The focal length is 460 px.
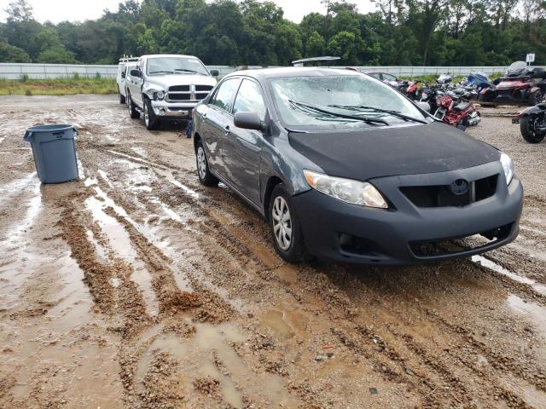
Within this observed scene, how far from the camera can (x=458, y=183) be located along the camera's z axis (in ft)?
11.0

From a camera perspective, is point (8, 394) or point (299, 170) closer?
point (8, 394)

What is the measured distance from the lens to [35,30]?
204 feet

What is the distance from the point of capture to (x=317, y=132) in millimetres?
4113

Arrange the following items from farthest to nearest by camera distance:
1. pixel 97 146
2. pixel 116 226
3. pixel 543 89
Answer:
pixel 543 89 → pixel 97 146 → pixel 116 226

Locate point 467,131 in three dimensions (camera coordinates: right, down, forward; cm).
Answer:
(492, -185, 1177)

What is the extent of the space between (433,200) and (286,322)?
1379mm

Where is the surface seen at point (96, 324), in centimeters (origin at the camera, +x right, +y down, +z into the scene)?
(-127, 86, 335)

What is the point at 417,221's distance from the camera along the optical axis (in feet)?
10.6

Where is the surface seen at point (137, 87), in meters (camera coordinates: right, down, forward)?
(-3.89, -3.37, 13.34)

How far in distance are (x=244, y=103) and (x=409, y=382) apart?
3460 mm

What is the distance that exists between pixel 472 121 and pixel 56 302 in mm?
11792

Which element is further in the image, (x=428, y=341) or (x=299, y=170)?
(x=299, y=170)

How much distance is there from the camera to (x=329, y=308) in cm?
344

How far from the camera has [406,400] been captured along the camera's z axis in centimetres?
254

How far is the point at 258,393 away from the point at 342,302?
1.12 m

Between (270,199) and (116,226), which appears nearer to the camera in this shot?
(270,199)

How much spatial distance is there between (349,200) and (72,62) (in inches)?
2357

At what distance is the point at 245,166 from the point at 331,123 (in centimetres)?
106

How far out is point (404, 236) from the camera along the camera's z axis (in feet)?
10.6

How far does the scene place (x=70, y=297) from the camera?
3736 mm

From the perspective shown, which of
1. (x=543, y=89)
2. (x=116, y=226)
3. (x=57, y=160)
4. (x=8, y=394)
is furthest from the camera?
(x=543, y=89)

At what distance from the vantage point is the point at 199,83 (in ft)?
39.2
